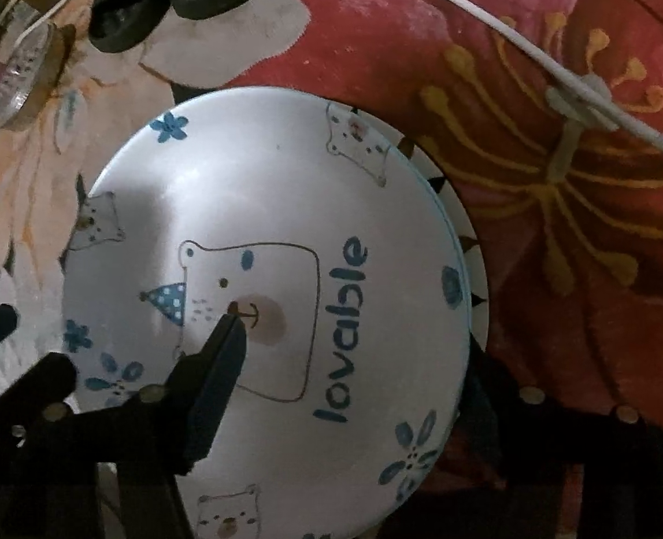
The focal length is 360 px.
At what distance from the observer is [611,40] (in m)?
0.136

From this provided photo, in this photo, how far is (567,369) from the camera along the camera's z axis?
0.471 ft

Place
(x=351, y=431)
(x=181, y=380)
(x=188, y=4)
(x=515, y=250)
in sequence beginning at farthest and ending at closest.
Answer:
1. (x=188, y=4)
2. (x=515, y=250)
3. (x=351, y=431)
4. (x=181, y=380)

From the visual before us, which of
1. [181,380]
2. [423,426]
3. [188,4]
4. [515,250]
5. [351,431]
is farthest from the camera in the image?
[188,4]

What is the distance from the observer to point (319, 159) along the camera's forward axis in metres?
0.131

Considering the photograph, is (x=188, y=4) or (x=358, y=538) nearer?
(x=358, y=538)

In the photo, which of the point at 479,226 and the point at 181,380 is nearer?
the point at 181,380

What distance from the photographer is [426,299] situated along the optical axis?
11.4 cm

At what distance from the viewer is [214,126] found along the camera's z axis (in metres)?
0.136

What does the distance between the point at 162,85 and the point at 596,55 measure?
29.7 centimetres

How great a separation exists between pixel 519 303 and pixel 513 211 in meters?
0.045

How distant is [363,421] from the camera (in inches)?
4.95

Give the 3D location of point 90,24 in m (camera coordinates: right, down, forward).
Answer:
(-0.236, -0.228, 0.219)

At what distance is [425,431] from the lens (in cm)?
10.1

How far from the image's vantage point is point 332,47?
0.181 metres

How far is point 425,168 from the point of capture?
0.445 ft

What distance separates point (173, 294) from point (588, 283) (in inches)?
8.09

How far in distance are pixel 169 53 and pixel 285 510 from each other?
296 millimetres

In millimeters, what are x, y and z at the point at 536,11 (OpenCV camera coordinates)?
(128, -156, 149)

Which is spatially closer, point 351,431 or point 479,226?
point 351,431

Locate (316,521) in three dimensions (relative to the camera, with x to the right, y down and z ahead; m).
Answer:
(-0.006, 0.093, 0.106)

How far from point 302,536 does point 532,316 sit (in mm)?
138

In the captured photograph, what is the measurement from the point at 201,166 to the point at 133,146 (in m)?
0.035
